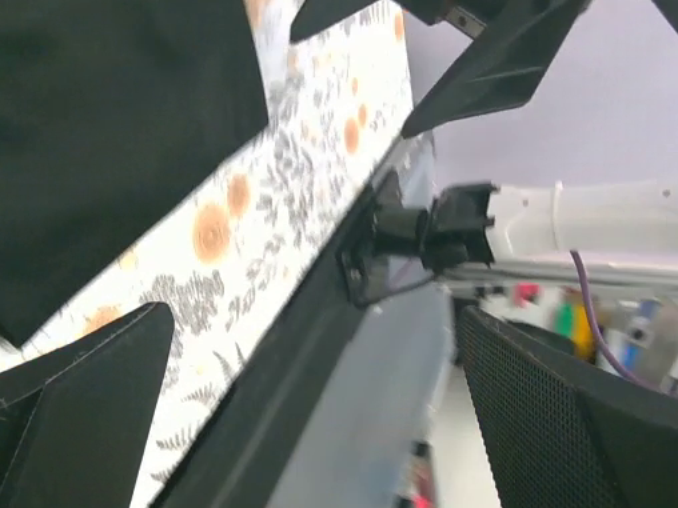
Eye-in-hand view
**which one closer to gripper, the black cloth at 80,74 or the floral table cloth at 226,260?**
black cloth

